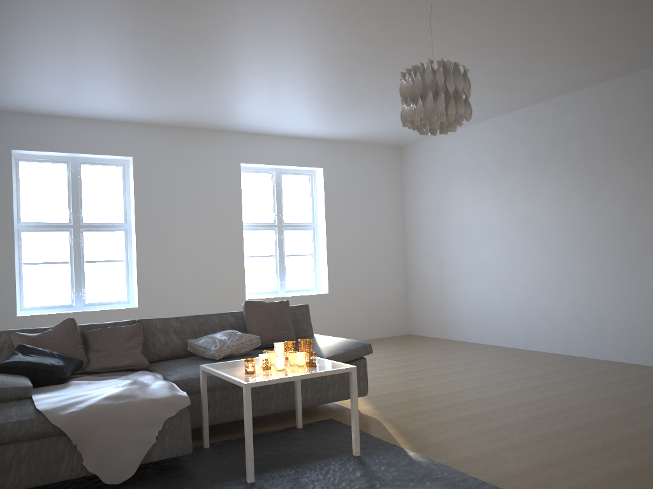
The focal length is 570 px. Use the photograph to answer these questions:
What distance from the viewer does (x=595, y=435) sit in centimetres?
336

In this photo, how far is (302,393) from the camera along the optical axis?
12.8 ft

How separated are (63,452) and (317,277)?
5274 mm

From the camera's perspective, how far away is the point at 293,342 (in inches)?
141

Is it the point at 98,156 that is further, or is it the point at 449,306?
the point at 449,306

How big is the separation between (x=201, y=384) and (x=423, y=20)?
114 inches

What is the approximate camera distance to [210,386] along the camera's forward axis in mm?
3570

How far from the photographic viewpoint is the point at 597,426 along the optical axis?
3.54 meters

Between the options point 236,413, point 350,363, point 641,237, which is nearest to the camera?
point 236,413

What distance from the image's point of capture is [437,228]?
7.78 meters

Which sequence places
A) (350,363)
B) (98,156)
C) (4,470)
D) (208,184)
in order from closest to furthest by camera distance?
(4,470) < (350,363) < (98,156) < (208,184)

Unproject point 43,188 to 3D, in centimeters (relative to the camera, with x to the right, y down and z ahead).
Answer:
(-309, -71, 617)

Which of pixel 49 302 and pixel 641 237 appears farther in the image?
pixel 49 302

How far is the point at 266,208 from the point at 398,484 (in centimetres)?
522

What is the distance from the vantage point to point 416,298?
822 centimetres

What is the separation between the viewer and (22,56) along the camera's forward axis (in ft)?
14.3

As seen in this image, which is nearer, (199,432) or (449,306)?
(199,432)

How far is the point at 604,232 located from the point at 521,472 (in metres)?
3.62

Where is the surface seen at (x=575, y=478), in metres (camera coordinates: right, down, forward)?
(1.20, 1.09, 2.73)

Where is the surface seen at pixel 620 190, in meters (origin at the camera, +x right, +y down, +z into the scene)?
(2.87, -0.62, 5.53)

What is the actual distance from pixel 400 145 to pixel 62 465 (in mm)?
6607

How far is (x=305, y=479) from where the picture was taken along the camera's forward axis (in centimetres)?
285

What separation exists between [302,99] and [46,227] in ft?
10.1
